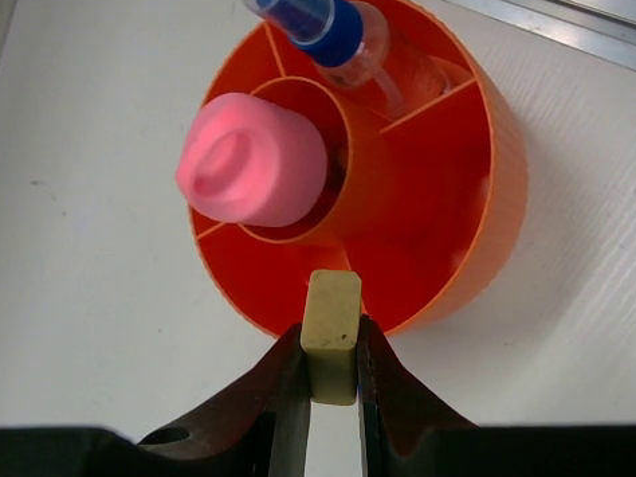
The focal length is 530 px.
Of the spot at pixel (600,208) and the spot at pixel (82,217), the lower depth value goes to the spot at pixel (600,208).
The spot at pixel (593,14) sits 27cm from the camera.
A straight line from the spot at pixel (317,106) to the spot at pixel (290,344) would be 11cm long.
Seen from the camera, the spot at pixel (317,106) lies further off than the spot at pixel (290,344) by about 8cm.
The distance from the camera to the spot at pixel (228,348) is 37cm.
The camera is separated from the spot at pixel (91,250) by 45cm.
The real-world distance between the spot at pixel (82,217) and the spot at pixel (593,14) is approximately 40cm.
